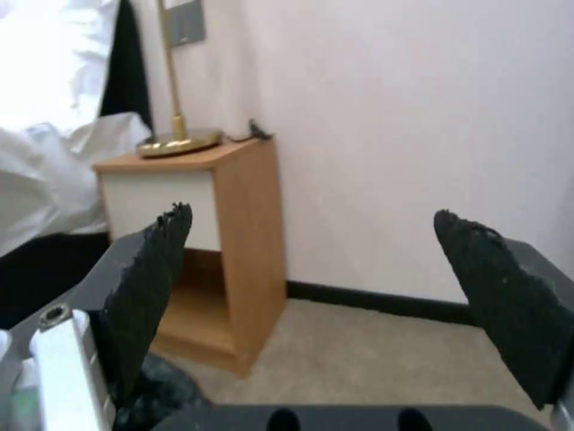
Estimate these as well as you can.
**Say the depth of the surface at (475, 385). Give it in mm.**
The camera is 677 mm from the surface at (475, 385).

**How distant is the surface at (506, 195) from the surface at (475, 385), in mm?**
I get 359 mm.

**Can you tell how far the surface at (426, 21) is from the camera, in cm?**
About 71.3 cm.

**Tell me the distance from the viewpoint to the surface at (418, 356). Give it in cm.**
76.2 cm.

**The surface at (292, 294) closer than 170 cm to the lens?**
yep

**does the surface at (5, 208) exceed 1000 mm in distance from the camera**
nope

